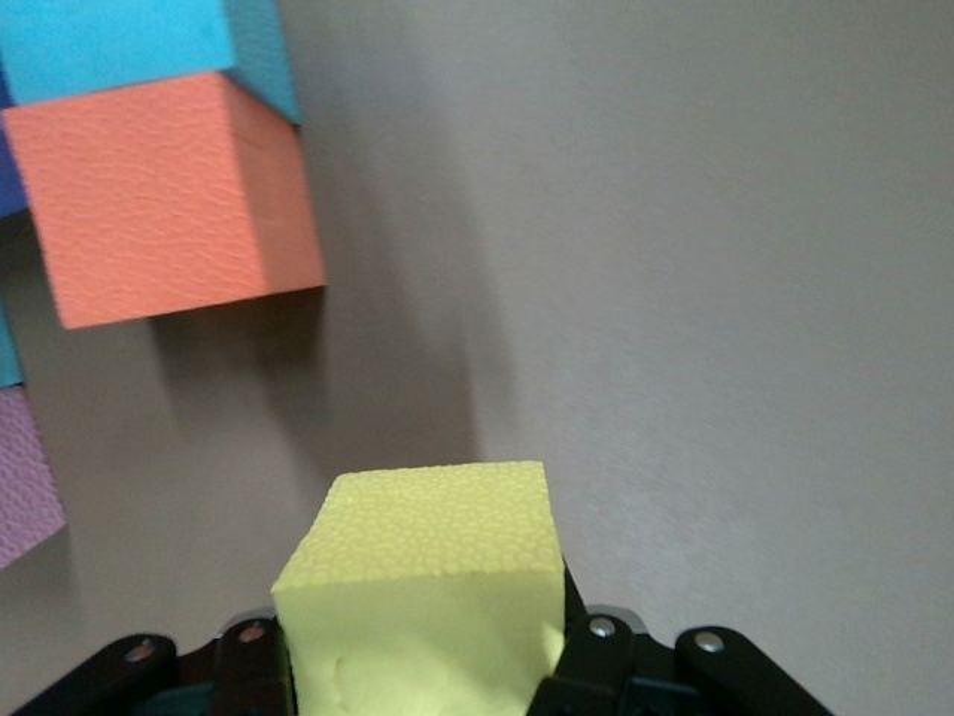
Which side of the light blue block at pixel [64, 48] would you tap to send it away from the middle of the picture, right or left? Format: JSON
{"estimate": "right"}
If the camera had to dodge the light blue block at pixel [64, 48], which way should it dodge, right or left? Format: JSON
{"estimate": "right"}
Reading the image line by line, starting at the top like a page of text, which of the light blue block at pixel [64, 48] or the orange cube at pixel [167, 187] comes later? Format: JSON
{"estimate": "the orange cube"}
